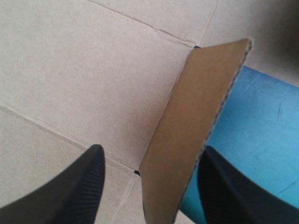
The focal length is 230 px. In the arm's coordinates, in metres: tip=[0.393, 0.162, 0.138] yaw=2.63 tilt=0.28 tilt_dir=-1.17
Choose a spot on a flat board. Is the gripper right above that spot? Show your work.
Flat board: pixel (70, 70)
Going straight down, the gripper lands at: (163, 138)
Gap right in the picture: about -0.077 m
Gap up in the picture: about 0.043 m
Picture right, in the arm's axes = (cos(yaw), sin(yaw)) = (cos(2.63), sin(2.63)) = (-0.872, 0.490)
Picture up, in the arm's axes = (-sin(yaw), cos(yaw)) = (-0.490, -0.872)
Move = gap right * picture right + gap up * picture up = -0.077 * (-0.872, 0.490) + 0.043 * (-0.490, -0.872) = (0.046, -0.075) m
Target = tip + move = (0.393, 0.162) + (0.046, -0.075) = (0.439, 0.087) m
Length of the move = sqrt(0.046^2 + (-0.075)^2) = 0.088 m
Lined up (within 0.02 m)? 0.088 >= 0.02, so no
